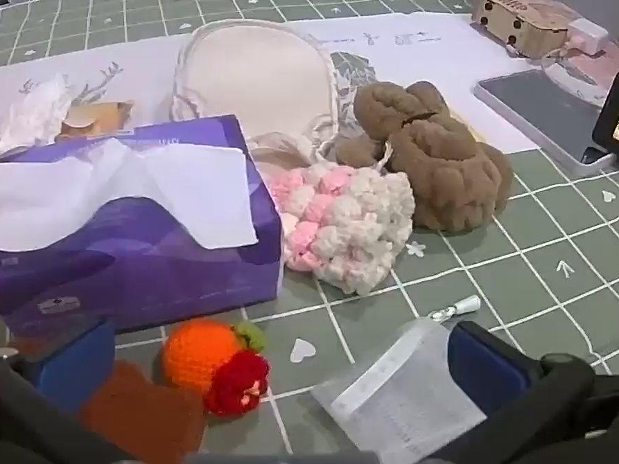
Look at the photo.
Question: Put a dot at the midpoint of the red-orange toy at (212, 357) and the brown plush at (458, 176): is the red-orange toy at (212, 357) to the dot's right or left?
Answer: left

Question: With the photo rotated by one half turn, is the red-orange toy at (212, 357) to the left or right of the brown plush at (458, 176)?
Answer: right

